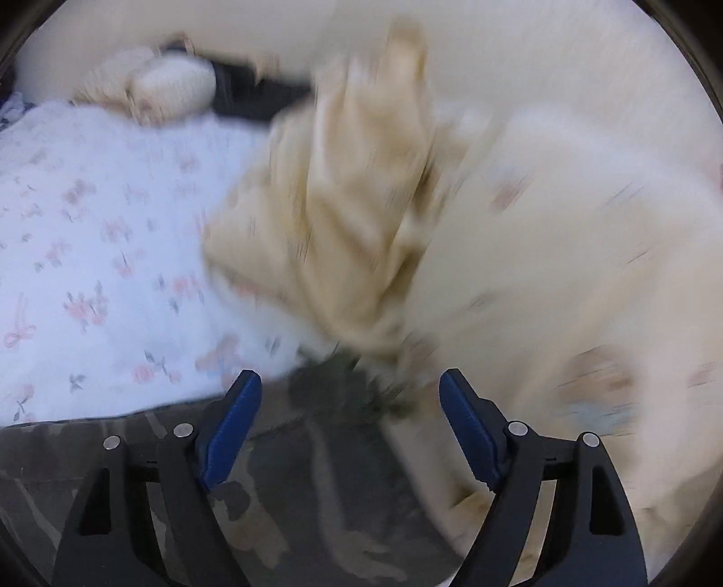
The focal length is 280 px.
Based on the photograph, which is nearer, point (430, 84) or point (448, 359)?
point (448, 359)

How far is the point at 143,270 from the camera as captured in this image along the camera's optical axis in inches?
8.96

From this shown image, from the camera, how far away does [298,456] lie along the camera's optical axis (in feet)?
0.61

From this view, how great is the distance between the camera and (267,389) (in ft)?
0.70

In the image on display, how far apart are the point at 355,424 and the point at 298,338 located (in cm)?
9.7

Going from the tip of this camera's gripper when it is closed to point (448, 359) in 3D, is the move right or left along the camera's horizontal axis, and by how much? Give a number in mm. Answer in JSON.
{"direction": "right", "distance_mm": 57}

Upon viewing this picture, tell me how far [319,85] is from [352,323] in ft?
0.70

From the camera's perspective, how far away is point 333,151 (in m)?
0.18

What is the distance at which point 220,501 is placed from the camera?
0.14 meters

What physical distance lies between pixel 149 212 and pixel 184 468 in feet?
1.15

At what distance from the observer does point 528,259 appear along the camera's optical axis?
12.4cm

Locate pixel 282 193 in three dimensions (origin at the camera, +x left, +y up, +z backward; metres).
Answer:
(0.056, 0.084, -0.206)

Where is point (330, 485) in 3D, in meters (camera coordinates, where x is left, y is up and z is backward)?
(0.016, -0.143, -0.178)

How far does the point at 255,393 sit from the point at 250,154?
522mm

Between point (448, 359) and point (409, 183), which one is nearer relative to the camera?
point (448, 359)

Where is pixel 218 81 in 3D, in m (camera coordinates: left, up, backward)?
(0.362, 0.590, -0.515)

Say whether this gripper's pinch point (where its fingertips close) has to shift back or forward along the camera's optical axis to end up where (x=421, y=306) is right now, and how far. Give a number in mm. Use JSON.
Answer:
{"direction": "forward", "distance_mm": 42}

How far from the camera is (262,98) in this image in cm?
57.3

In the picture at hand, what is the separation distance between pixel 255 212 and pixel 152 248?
0.14 meters

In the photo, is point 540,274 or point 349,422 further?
point 349,422

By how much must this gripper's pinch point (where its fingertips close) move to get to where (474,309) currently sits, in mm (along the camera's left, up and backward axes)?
(-67, 30, -14)

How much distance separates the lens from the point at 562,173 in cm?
11.1

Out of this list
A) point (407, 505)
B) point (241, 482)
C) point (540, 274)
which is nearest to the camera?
point (540, 274)

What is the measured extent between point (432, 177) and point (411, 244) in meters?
0.06

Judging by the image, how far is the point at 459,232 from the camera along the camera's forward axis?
152 millimetres

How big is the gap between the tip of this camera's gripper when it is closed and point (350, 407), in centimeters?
11.6

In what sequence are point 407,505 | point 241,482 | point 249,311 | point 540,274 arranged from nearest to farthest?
point 540,274 → point 241,482 → point 407,505 → point 249,311
